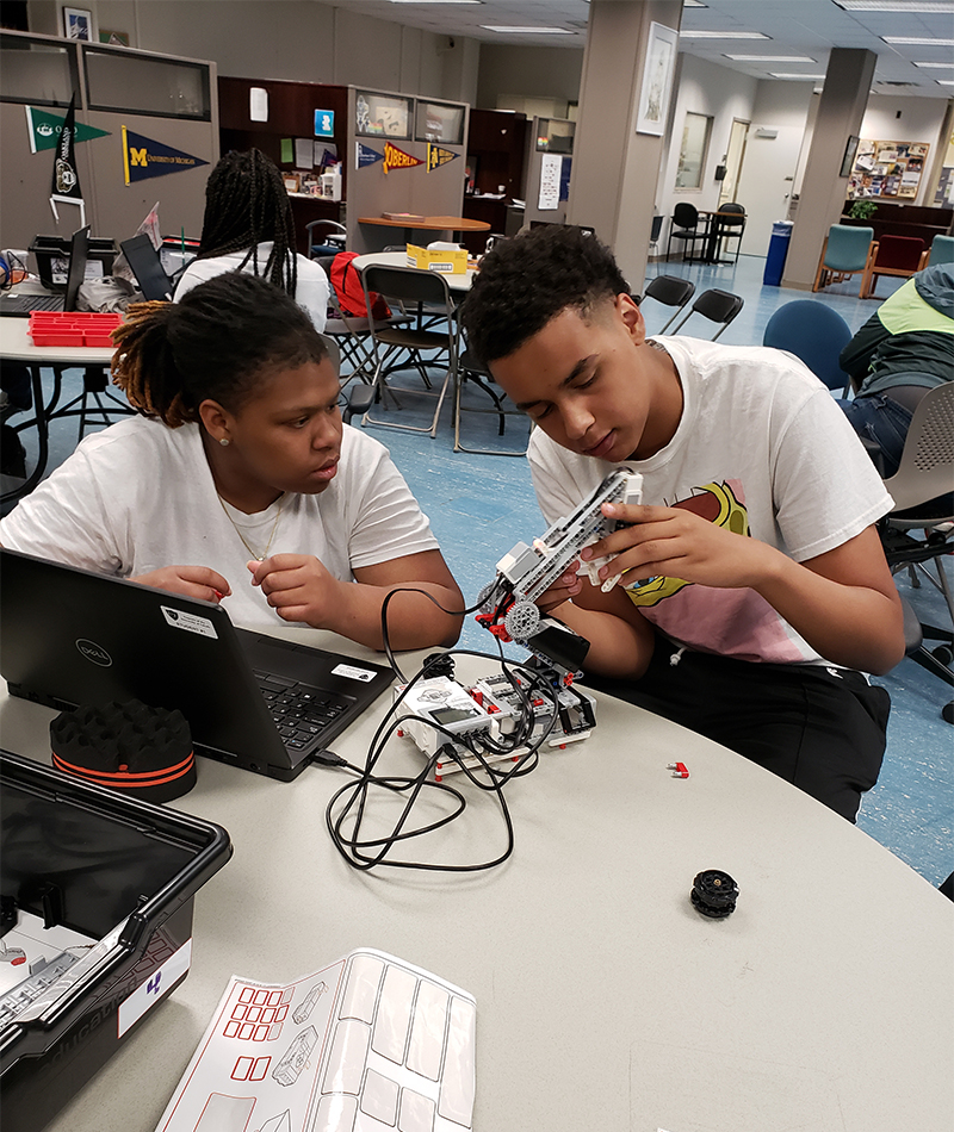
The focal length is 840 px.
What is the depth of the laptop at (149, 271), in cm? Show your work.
Opposite edges: (132, 237), (163, 300)
Physical size ≈ 27.3 cm
Size in the image = √((163 − 132)² + (300 − 237)²) = 70 px
Depth = focal length × physical size / size in the image = 840 × 27.3 / 70 = 327.6 cm
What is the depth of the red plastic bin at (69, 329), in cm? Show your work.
Opposite edges: (28, 321), (122, 323)
Physical size ≈ 30.3 cm
Size in the image = √((122 − 28)² + (323 − 321)²) = 94 px
Depth = focal length × physical size / size in the image = 840 × 30.3 / 94 = 270.8 cm
